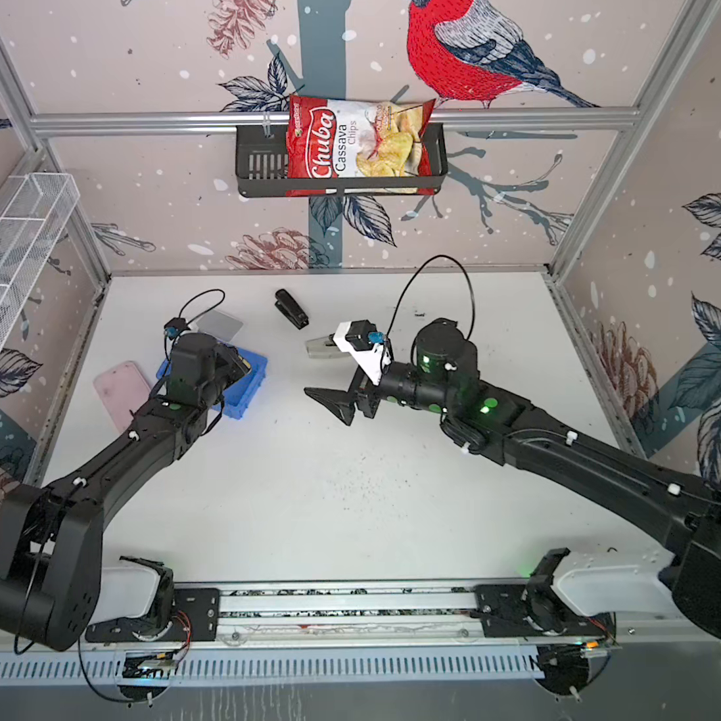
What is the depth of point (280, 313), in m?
1.142
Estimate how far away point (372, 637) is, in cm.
73.6
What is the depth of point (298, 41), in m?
0.870
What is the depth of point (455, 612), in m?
0.760
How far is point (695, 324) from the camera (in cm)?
82.5
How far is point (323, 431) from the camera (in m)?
0.953
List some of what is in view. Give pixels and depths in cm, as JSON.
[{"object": "red cassava chips bag", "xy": [326, 137], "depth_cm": 89.0}, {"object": "black stapler", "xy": [297, 317], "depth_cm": 110.3}]
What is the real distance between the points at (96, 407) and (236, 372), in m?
0.383
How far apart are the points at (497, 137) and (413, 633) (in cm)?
93.3
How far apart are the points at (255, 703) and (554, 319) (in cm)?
97.9
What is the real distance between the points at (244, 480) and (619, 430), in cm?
76.5
